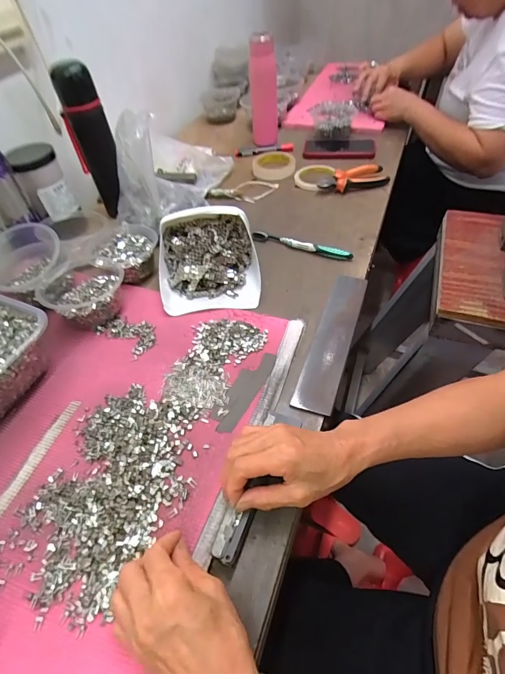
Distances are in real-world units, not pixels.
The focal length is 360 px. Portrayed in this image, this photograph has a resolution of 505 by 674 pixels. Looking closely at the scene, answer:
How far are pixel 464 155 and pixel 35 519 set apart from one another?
110.3cm

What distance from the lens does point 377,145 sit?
0.863 meters

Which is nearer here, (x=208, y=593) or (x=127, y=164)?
(x=208, y=593)

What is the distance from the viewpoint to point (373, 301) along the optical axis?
1.619 m

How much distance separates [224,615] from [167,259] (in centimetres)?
47.0

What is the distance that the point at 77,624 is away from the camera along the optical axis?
304 millimetres

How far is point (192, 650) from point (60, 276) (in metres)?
0.499

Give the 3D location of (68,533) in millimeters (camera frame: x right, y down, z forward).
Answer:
(-179, 191, 347)

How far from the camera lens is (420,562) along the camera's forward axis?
503 mm

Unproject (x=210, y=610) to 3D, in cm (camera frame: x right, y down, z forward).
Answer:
(-3.1, 19.9, 26.0)

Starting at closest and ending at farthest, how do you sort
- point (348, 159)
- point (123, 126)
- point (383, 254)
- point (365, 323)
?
point (123, 126), point (348, 159), point (365, 323), point (383, 254)

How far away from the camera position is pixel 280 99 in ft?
3.452

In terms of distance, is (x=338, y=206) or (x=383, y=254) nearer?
(x=338, y=206)

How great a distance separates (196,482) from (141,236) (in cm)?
42.2

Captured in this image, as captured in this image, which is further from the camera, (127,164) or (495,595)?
(127,164)

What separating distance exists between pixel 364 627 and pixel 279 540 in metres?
0.245

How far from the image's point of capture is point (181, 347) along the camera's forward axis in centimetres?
49.6

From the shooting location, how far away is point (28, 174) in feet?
2.003

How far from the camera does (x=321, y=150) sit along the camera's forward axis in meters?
0.863

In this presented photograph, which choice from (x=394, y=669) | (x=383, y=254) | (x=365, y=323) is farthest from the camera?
(x=383, y=254)

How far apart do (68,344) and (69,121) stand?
1.290 ft

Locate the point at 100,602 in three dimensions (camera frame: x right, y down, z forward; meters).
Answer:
(-0.133, 0.231, 0.311)

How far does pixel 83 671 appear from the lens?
0.285 m
